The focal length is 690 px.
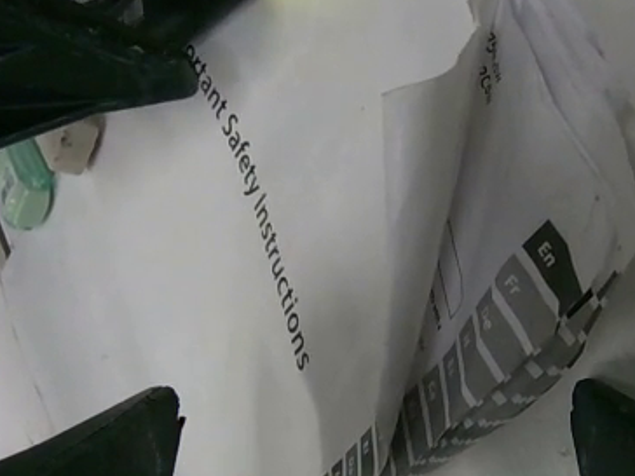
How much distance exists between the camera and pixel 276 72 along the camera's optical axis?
0.206 meters

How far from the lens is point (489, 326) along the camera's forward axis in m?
0.104

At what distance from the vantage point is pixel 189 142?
0.234m

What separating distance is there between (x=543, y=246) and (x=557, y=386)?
0.063 metres

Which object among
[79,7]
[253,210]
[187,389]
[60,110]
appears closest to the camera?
[79,7]

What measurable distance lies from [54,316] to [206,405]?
0.332 feet

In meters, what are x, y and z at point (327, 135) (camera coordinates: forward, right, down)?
(0.193, 0.003, -0.028)

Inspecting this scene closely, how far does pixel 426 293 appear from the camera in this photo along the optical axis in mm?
117

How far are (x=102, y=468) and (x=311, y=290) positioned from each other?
9.4cm

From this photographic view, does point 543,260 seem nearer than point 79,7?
Yes

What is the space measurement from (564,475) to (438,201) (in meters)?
0.076

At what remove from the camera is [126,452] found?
0.122 metres

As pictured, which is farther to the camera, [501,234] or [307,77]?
[307,77]

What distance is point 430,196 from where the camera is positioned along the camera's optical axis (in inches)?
4.37

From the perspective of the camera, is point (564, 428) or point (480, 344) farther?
point (564, 428)

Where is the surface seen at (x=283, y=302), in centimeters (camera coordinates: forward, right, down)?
(20.6, -1.0, 1.9)

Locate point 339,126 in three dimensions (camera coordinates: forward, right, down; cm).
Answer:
(19.0, 0.6, -3.0)

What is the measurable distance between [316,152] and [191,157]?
2.22 inches

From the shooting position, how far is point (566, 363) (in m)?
0.109

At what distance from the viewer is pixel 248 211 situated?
8.49 inches

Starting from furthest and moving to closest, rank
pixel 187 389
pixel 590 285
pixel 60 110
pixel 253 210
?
pixel 187 389, pixel 253 210, pixel 60 110, pixel 590 285

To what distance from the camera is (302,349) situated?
200mm

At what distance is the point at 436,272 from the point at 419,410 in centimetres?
2.6
